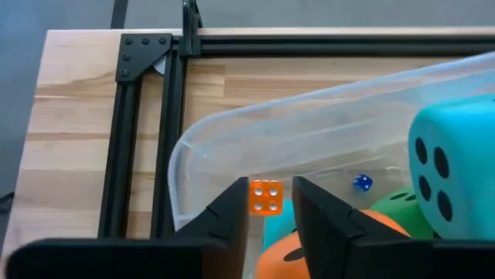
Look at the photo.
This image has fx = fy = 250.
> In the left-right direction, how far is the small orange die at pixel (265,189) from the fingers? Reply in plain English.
The lateral offset of the small orange die at pixel (265,189) from the gripper fingertips is 0.3cm left.
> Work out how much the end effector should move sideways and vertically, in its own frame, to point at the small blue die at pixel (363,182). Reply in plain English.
The in-plane displacement from the gripper axis to the small blue die at pixel (363,182) amounts to 11.1cm right and 7.6cm down.
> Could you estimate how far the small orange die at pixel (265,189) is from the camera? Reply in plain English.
The range from the camera to the small orange die at pixel (265,189) is 11.0cm.
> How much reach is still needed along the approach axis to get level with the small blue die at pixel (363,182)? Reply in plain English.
Counting only the direction the gripper points, the small blue die at pixel (363,182) is ahead of the jaw tips by 14.0cm.
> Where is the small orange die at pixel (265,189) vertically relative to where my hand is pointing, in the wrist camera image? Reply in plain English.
The gripper's vertical error to the small orange die at pixel (265,189), expressed in its own frame, is 0.2cm down.
